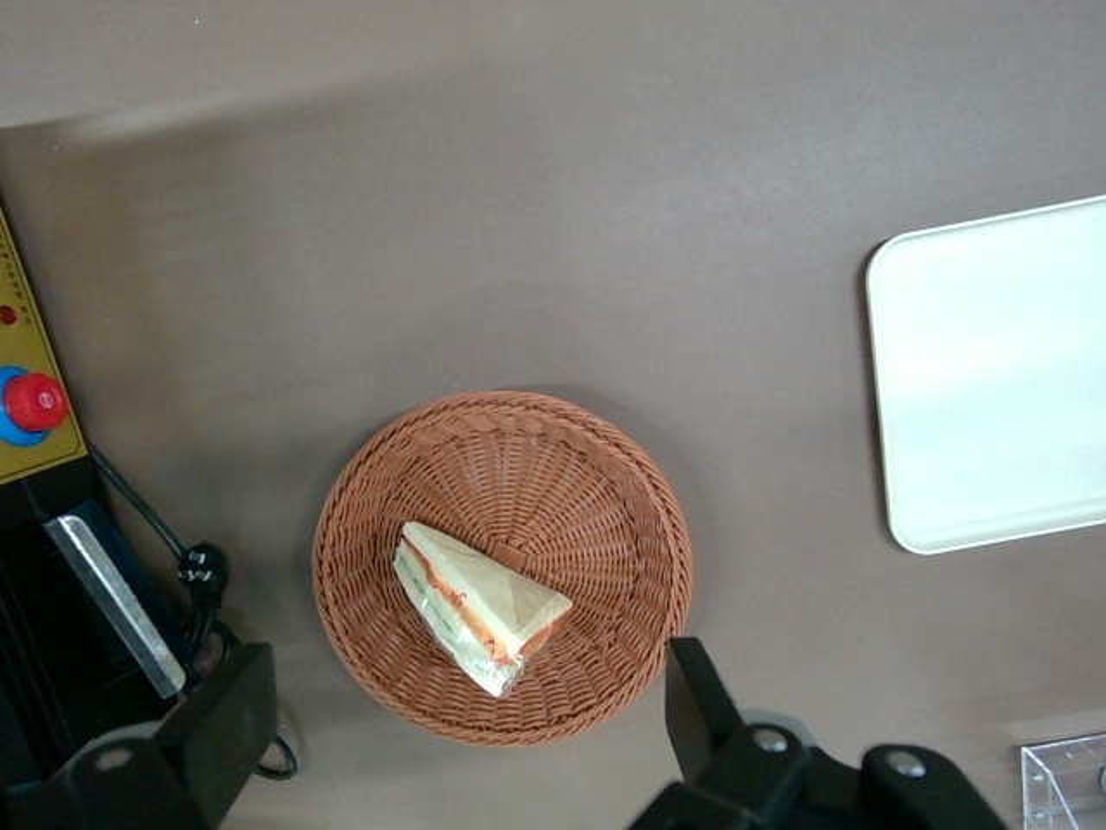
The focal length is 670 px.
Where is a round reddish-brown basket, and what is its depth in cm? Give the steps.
Pixel: (588, 504)
Endpoints: (311, 568), (692, 568)
Size in the image = 692 - 311 = 381 px
True size ≈ 29.2 cm
Distance from the camera = focal length · true size / size in the image = 670 · 29.2 / 381 = 51.3 cm
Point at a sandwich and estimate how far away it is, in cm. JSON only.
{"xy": [477, 604], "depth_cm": 47.2}
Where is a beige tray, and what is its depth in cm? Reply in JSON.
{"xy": [1003, 398], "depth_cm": 54.2}
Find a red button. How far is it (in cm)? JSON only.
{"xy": [33, 405], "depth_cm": 46.7}
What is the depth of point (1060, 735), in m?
0.605
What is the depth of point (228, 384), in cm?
54.4
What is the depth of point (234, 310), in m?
0.532
